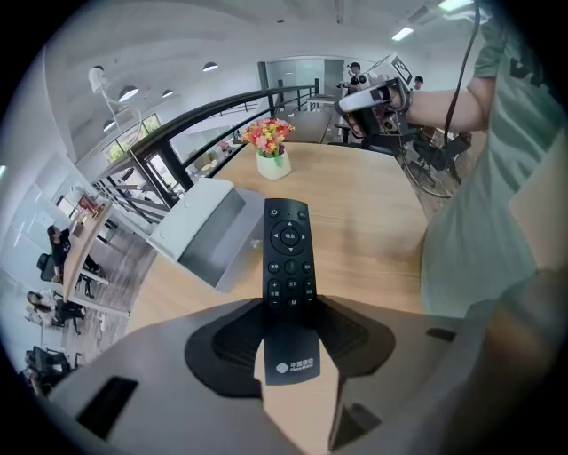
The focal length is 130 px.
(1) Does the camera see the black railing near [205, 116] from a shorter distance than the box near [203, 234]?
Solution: Nope
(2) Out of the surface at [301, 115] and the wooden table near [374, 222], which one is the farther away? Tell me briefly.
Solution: Probably the surface at [301, 115].
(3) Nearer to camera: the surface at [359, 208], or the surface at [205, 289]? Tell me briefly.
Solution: the surface at [205, 289]
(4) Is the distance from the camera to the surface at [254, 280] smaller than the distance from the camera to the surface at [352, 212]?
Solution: Yep
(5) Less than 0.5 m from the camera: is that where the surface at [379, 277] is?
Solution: Yep
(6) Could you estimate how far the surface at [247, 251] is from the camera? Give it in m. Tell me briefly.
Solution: Looks like 0.271 m.
